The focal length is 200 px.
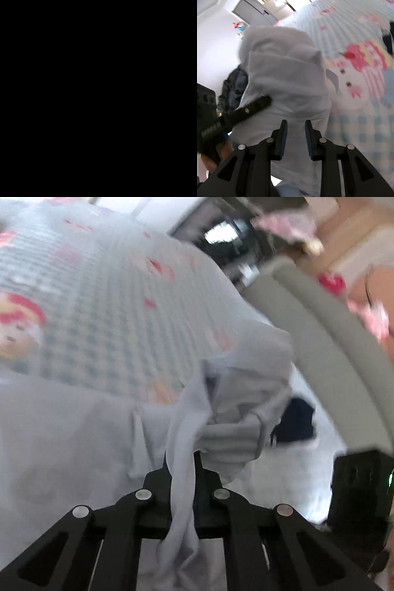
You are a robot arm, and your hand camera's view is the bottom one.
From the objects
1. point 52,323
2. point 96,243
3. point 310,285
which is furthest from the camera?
point 310,285

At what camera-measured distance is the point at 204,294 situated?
75.1 cm

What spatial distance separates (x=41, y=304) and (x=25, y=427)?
8.42 inches

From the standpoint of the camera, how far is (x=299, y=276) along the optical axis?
44.34 inches

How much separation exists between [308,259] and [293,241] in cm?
23.7

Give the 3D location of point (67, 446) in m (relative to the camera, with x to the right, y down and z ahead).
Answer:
(-0.108, 0.043, 0.143)

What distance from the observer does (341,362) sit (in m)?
0.796

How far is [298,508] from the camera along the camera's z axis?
1.141 ft

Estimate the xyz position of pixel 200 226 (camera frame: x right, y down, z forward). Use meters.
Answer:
(0.074, -1.623, 1.510)

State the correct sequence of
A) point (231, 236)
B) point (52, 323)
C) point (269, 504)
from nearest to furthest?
point (52, 323), point (269, 504), point (231, 236)

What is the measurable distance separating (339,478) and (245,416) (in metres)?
0.141

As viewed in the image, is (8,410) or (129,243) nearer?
(8,410)

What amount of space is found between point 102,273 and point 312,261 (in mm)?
1571

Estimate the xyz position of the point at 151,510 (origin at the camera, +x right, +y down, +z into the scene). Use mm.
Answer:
(-17, 44, 68)

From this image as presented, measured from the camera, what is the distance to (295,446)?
0.444 metres

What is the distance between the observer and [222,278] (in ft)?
3.190

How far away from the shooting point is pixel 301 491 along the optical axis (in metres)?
0.374

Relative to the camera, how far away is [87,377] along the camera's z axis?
22.4 centimetres

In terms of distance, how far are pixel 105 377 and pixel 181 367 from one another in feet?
0.520

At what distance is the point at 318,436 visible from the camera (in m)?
0.510

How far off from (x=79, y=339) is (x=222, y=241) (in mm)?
2142

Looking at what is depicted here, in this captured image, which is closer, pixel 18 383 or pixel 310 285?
pixel 18 383
